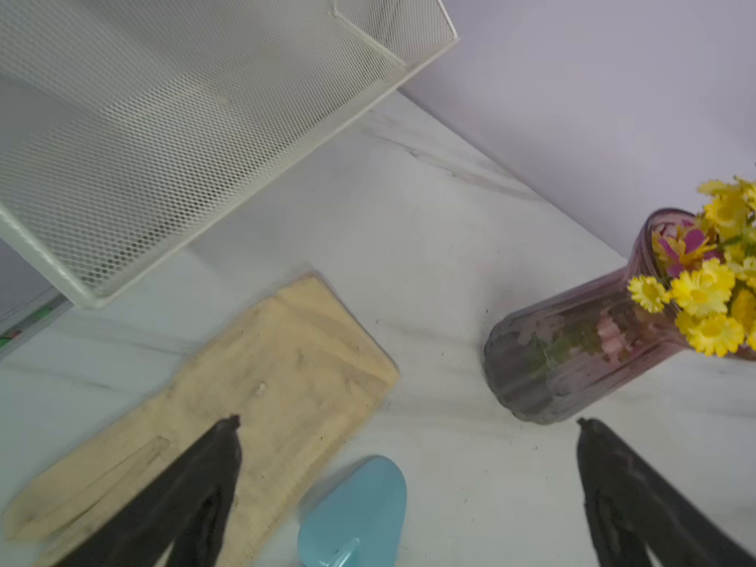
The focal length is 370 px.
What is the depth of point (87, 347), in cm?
28.8
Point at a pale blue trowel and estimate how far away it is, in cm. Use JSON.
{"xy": [349, 533], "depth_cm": 25.8}
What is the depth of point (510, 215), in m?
0.514
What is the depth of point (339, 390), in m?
0.323
